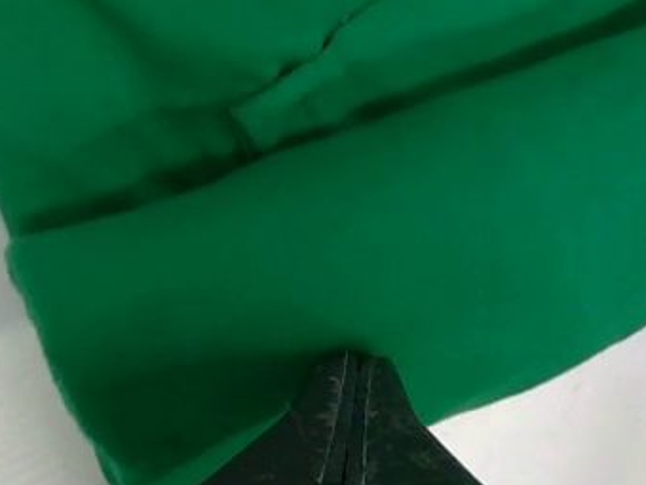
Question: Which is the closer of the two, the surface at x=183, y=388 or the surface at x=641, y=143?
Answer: the surface at x=183, y=388

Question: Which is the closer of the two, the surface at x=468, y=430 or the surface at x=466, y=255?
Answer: the surface at x=466, y=255

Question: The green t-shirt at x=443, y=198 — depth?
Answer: 15.4 centimeters

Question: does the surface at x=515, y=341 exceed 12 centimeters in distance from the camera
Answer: yes

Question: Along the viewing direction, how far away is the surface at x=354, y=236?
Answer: 14.7 centimeters

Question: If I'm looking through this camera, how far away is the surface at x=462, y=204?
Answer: 15.6 centimeters

